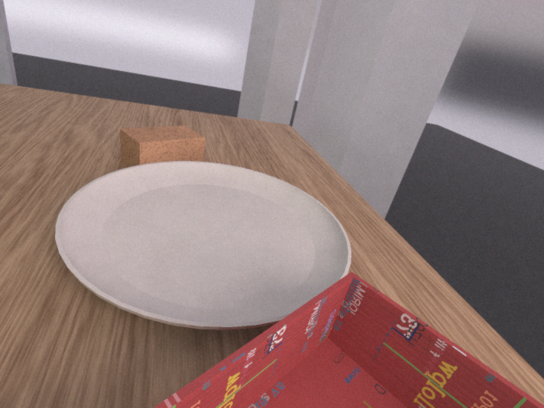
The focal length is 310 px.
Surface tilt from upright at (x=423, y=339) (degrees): 0 degrees
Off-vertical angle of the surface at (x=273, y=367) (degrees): 0 degrees
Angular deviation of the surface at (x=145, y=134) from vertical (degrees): 90 degrees
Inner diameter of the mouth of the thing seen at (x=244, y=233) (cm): 20.5 centimetres
